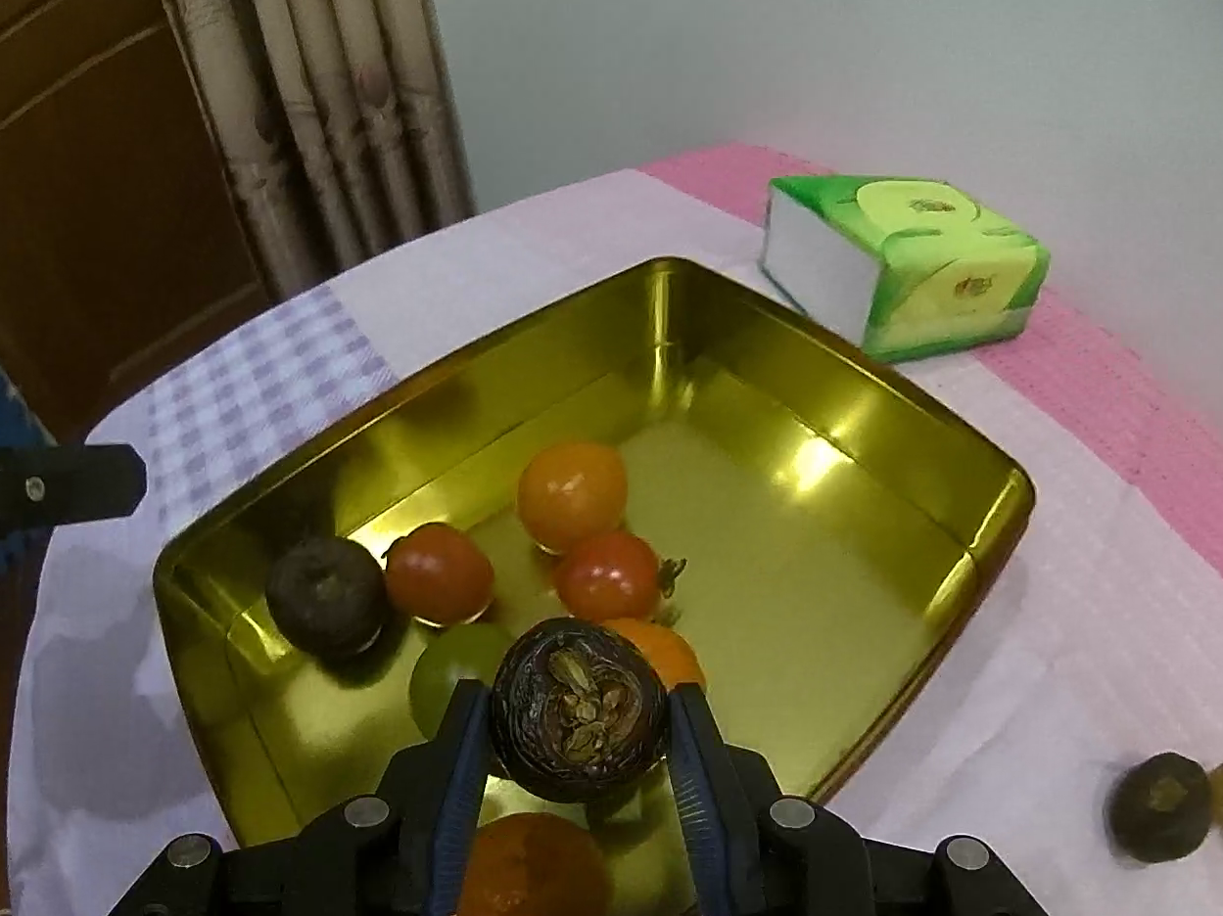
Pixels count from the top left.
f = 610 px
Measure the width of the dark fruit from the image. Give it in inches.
I'd estimate 1.3 in.

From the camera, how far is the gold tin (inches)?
Depth: 7.0 in.

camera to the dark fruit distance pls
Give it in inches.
Depth: 4.2 in.

